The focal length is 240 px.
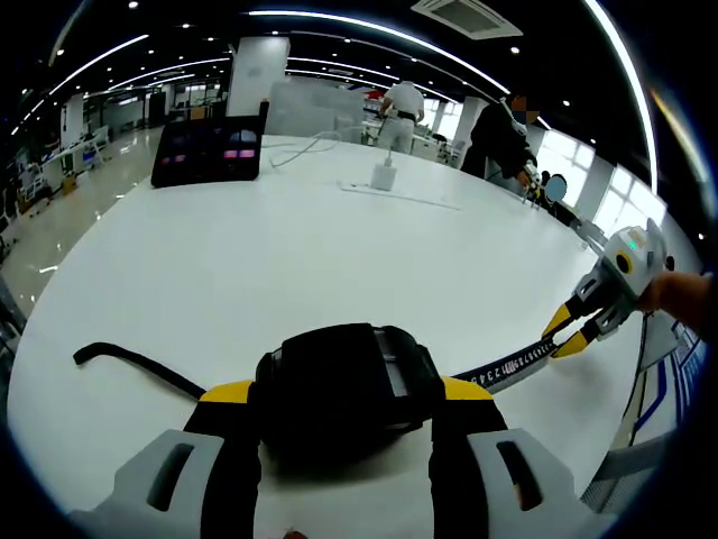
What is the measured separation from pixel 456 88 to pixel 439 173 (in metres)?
5.807

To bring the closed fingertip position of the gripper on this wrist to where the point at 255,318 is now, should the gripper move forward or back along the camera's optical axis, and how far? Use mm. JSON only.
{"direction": "forward", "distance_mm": 64}

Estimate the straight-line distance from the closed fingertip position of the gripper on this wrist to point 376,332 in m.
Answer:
0.043

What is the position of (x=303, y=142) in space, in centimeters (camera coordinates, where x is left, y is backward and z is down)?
(18.6, -78.0, -48.9)

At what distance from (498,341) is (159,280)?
0.356 metres

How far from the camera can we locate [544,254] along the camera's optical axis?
47.9cm

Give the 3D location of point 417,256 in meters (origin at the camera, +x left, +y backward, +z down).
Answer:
(-0.085, -0.305, -0.021)

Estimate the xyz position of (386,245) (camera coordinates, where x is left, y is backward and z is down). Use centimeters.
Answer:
(-4.4, -30.9, -3.6)

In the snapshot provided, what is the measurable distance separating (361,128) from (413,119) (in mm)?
1791

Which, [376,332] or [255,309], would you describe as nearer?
[376,332]

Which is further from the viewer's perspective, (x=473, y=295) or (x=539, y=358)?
(x=473, y=295)

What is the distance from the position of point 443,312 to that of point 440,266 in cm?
8.6

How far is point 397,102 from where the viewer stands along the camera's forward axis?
2.122 meters

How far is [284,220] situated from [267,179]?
0.172 meters

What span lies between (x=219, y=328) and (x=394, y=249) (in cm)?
22.6

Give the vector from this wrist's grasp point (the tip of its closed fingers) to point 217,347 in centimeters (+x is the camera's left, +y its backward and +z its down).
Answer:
(10.5, -3.4, -0.3)

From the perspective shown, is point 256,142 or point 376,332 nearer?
point 376,332

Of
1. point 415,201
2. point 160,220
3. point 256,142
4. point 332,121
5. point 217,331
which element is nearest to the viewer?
point 217,331

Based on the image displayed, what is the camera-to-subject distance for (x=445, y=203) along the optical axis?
1.722 feet

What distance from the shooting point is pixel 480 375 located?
0.165 m

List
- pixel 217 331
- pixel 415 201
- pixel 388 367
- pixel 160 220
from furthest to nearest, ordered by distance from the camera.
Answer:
pixel 415 201 → pixel 160 220 → pixel 217 331 → pixel 388 367

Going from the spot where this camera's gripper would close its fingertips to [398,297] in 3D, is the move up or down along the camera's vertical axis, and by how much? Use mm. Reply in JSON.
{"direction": "up", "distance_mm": 34}

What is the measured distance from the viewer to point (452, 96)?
4601mm

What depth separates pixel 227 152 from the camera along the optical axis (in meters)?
0.369

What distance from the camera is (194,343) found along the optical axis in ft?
0.479

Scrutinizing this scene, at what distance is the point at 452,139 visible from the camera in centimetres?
480.9

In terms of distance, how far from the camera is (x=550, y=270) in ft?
1.339
